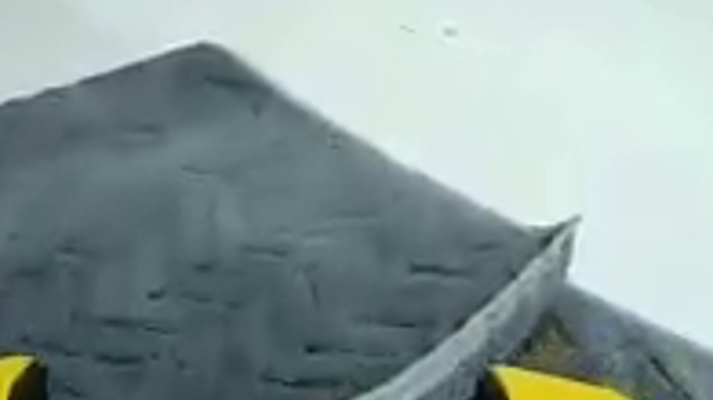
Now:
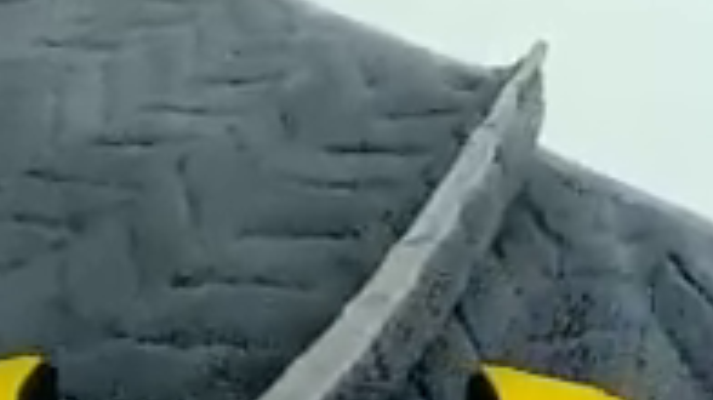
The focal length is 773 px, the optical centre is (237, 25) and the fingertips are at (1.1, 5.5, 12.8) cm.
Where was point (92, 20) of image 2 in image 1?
[229, 154]
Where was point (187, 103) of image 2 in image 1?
[311, 227]
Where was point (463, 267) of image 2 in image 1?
[506, 355]
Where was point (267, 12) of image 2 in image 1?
[368, 163]
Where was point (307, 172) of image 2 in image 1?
[400, 283]
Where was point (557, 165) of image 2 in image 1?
[578, 293]
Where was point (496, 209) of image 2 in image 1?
[530, 319]
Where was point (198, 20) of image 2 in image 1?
[314, 163]
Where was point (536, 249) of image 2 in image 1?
[555, 348]
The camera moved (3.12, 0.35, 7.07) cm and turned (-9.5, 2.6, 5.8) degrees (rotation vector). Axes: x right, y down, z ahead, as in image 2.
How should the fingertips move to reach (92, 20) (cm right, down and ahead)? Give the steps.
In image 1: (229, 154)
Lens distortion: small
Without the rotation = (229, 154) rotated by (9.5, -2.6, -5.8) degrees = (201, 27)
Disparity in x = 201 - 92 = 109 px
Pixels from centre = 201 - 237 = -36 px
Depth = (focal length * move right - pixels from centre * move ahead) / disparity = (773 * 3.12 - (-36) * 7.07) / 109 = (2411.76 - (-254.52)) / 109 = 2666.28 / 109 = 24.5 cm
Right of the camera = (x - centre x) * depth / focal length = (92 - 237) * 24.5 / 773 = -4.6 cm
Down from the camera = (y - centre y) * depth / focal length = (20 - 25) * 24.5 / 773 = -0.2 cm
Offset = (right, down, depth) - fingertips = (-4.6, -0.2, 24.5) - (1.1, 5.5, 12.8) = (-5.7, -5.7, 11.7) cm
If I closed now, would that point be between the fingertips? no
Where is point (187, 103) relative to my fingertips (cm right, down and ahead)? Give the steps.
In image 1: (311, 227)
Lens distortion: small
Without the rotation = (311, 227) rotated by (9.5, -2.6, -5.8) degrees = (287, 88)
Disparity in x = 287 - 187 = 100 px
Pixels from centre = 287 - 237 = 50 px
Depth = (focal length * move right - pixels from centre * move ahead) / disparity = (773 * 3.12 - 50 * 7.07) / 100 = (2411.76 - 353.5) / 100 = 2058.26 / 100 = 20.6 cm
Right of the camera = (x - centre x) * depth / focal length = (187 - 237) * 20.6 / 773 = -1.3 cm
Down from the camera = (y - centre y) * depth / focal length = (103 - 25) * 20.6 / 773 = 2.1 cm
Offset = (right, down, depth) - fingertips = (-1.3, 2.1, 20.6) - (1.1, 5.5, 12.8) = (-2.4, -3.4, 7.8) cm
If I closed now, would that point be between the fingertips? no
